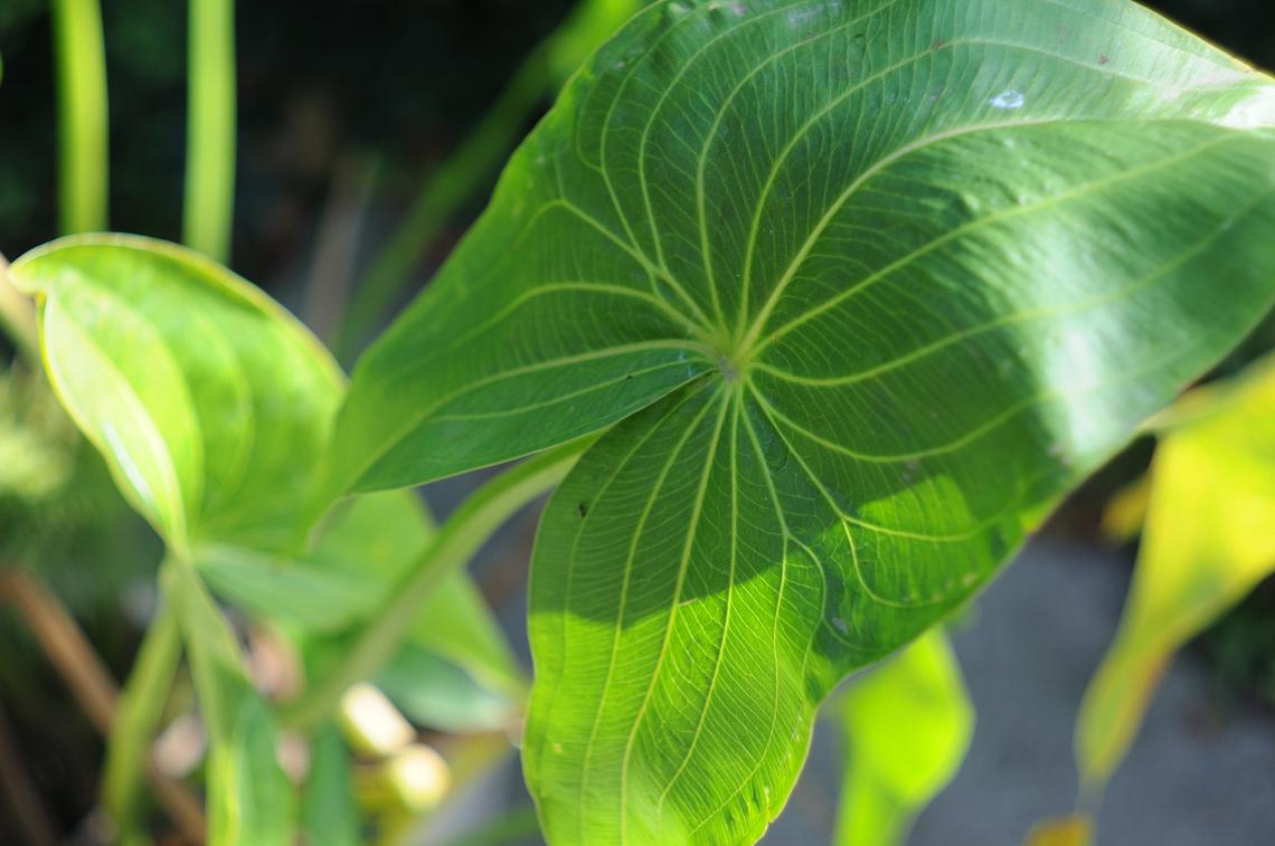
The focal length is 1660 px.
Let me know whether the green plant stem at 444,200 exceeds 0.026 metres in width.
A) No
B) Yes

A

Depth estimate for the leaf petiole at 434,573, please.
A) 0.25 metres
B) 0.16 metres
C) 0.38 metres

C

